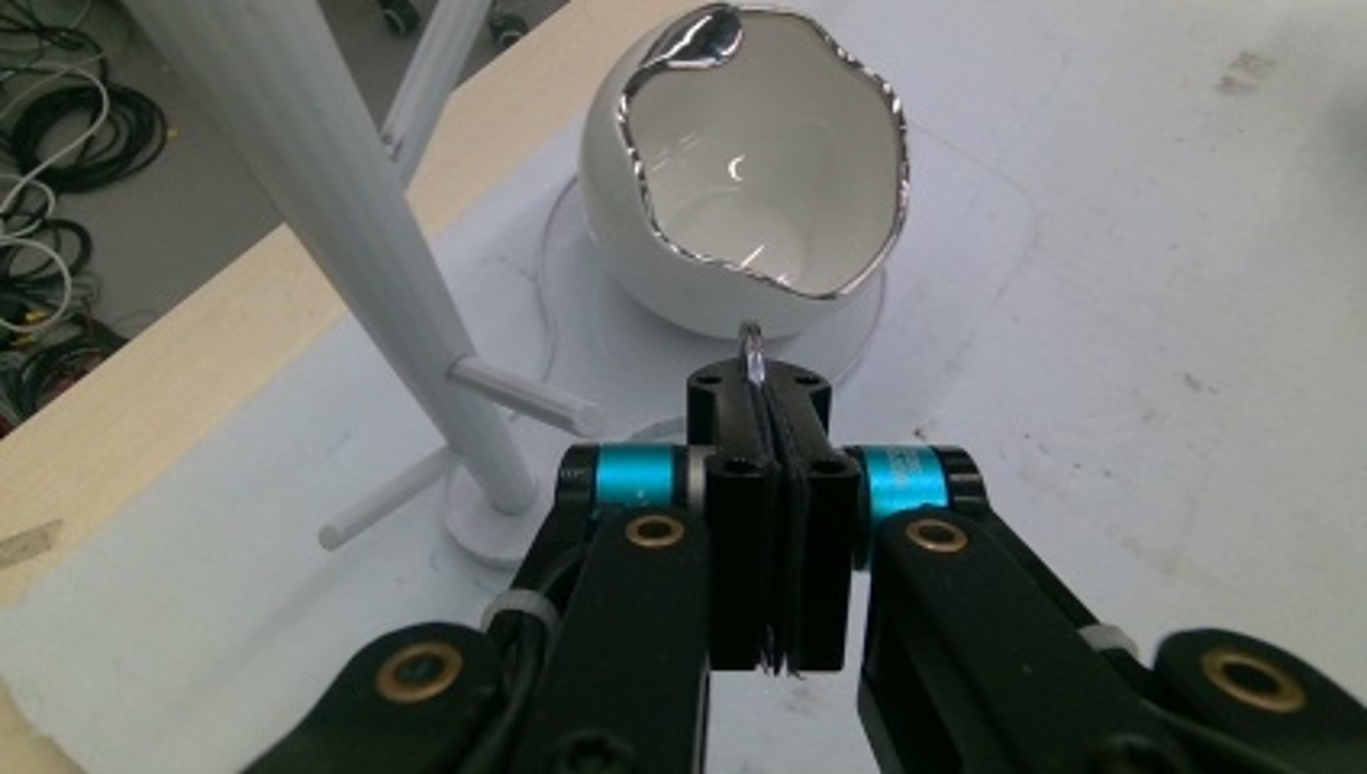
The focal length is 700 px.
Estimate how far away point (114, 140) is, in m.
1.196
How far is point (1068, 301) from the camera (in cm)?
35.8
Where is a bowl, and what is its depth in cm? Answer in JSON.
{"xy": [746, 169], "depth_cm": 32.8}
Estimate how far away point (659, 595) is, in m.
0.063
